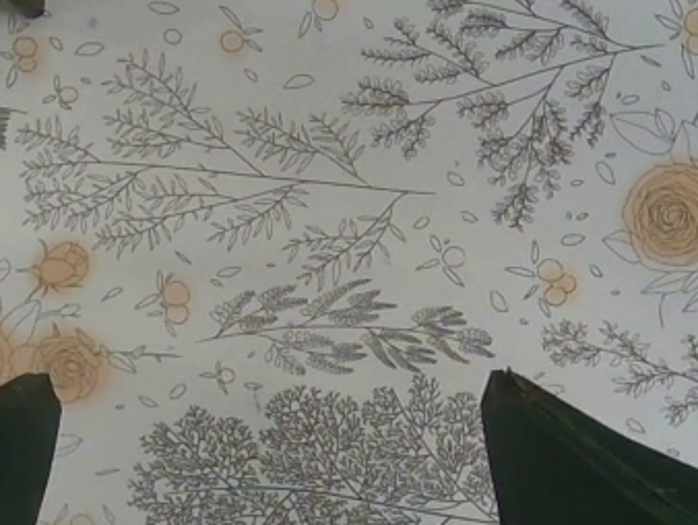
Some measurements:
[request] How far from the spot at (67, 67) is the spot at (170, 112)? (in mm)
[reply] 43 mm
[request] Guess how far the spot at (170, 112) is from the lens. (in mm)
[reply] 303 mm
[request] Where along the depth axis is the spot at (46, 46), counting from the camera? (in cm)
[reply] 29.9 cm
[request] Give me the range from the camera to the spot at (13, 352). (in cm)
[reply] 30.2 cm
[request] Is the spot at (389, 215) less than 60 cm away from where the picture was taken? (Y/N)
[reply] Y
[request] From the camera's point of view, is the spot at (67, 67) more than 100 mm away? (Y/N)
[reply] Y
